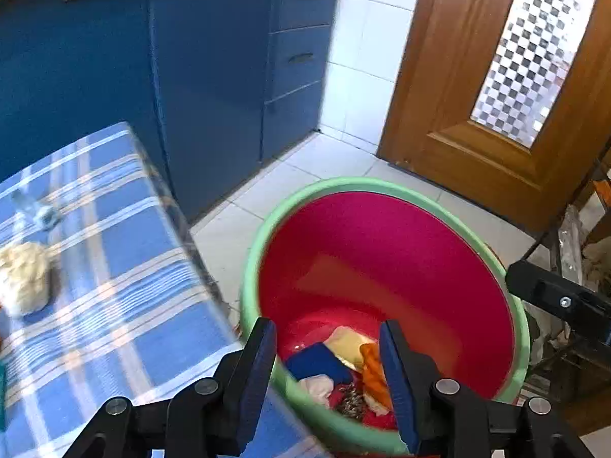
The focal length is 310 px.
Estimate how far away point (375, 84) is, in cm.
109.5
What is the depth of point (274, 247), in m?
0.254
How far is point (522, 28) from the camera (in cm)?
66.8
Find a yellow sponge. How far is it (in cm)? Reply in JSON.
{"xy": [344, 341], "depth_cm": 43.9}
